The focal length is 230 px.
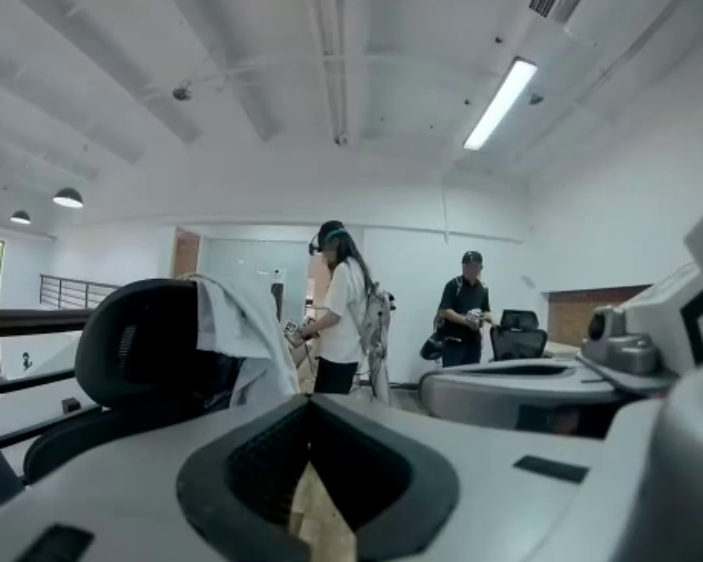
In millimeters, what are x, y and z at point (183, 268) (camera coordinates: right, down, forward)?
(-3771, -282, 4353)

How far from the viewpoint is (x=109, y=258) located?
3.189 metres

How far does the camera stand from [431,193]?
314.9cm

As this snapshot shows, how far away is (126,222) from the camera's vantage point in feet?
10.487

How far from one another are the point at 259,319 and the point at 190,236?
18.262ft

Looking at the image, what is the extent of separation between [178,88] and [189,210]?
7.553 feet

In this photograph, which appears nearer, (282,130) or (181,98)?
(181,98)

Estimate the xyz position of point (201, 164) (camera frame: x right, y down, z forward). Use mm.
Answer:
(-2478, -2024, 3152)

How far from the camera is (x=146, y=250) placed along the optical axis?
10.613 feet

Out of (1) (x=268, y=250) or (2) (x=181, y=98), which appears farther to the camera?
(1) (x=268, y=250)

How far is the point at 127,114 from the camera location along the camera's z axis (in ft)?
6.498

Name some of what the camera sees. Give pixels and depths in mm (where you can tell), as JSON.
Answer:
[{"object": "garment", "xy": [241, 328], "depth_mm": 253}, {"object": "chair", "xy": [143, 343]}]

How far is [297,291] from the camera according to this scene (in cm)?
422.3

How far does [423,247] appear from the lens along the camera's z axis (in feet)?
10.499

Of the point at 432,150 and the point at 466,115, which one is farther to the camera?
the point at 432,150

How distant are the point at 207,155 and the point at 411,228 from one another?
11.526 feet

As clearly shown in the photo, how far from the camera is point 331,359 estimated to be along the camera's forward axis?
4.383 ft

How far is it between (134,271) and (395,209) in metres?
4.810
